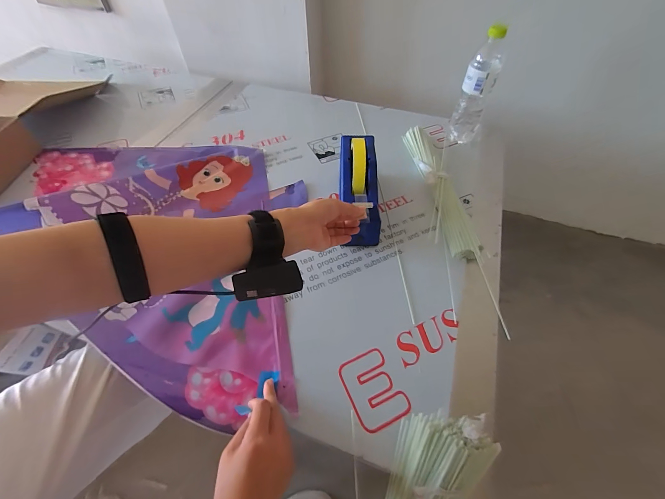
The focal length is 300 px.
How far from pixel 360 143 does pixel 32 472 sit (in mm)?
610

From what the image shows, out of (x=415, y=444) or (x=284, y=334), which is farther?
(x=284, y=334)

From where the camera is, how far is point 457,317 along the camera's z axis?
0.469 metres

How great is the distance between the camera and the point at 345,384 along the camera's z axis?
0.405m

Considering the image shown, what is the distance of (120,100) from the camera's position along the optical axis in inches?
35.11

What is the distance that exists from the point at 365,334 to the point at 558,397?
77.0cm

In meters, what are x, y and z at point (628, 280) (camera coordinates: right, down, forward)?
(1.036, 0.108, 1.055)

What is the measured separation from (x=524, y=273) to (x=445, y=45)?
0.773 metres

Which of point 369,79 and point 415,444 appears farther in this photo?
point 369,79

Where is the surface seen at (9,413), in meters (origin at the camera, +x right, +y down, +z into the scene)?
(-0.394, 0.200, 0.368)

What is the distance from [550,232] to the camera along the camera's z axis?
1.151 m

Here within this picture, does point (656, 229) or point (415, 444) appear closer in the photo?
point (415, 444)

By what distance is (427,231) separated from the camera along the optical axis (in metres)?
0.565

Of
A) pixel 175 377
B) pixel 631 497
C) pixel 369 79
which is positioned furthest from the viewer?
pixel 369 79

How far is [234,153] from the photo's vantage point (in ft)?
2.311

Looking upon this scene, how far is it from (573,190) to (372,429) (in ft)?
4.092

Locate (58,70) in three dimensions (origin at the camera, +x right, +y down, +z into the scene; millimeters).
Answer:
(-894, -586, 983)

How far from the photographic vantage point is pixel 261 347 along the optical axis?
0.438 metres

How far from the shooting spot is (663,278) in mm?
1046

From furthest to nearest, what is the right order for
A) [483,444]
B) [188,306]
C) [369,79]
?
[369,79], [188,306], [483,444]

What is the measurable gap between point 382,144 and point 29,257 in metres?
0.799

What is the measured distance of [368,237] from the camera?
52.1 cm

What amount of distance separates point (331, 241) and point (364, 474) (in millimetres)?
623
